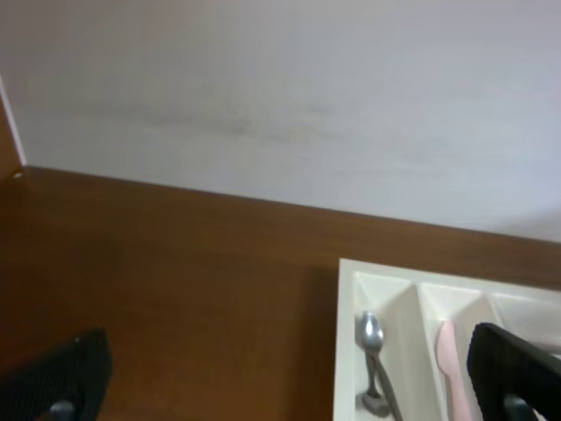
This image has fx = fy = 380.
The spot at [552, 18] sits 451 millimeters from the camera.
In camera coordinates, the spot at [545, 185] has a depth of 559 millimeters.
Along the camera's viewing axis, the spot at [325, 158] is 596 millimeters out.
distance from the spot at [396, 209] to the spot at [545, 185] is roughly 222 millimeters
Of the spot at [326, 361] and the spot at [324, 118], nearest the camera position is the spot at [326, 361].
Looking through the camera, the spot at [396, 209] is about 623 millimeters away.
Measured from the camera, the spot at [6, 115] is 648 millimeters away.
